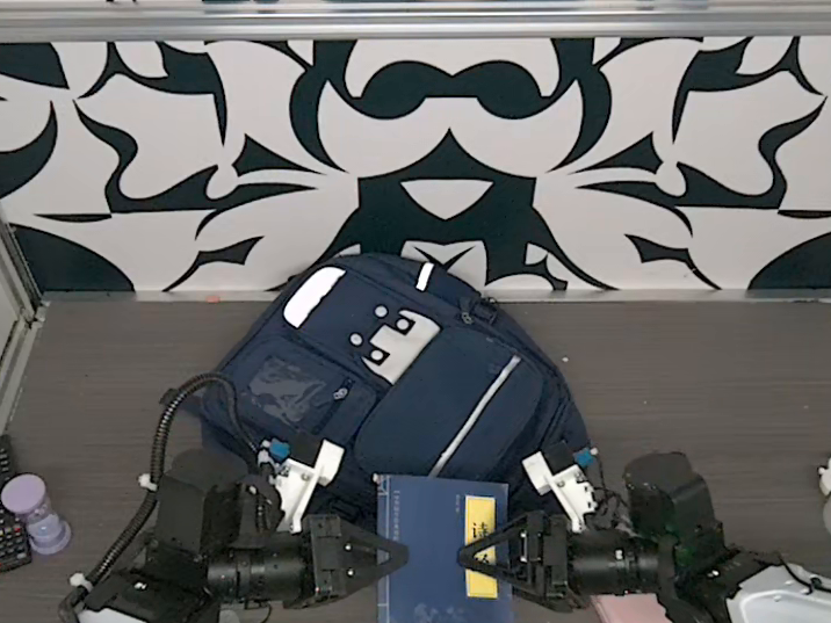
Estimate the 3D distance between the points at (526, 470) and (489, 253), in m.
0.484
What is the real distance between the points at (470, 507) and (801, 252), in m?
0.711
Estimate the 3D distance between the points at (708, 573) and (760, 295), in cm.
70.6
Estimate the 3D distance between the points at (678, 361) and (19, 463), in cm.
85.7
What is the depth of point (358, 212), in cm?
118.5
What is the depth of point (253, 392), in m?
1.049
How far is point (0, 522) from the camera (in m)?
0.994
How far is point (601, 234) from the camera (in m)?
1.222
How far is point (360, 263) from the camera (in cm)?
120.1
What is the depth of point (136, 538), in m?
0.668
